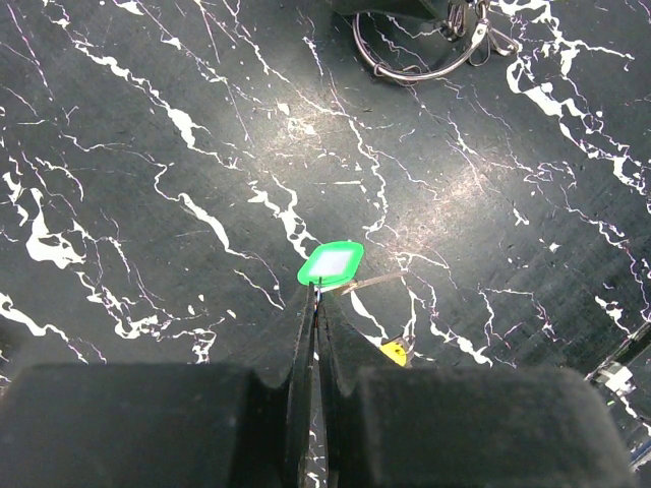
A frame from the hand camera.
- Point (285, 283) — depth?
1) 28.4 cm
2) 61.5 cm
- 1
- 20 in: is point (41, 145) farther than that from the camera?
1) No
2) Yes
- 1
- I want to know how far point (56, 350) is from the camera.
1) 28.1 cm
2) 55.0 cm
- 1
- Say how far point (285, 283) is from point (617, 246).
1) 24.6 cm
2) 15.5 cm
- 1
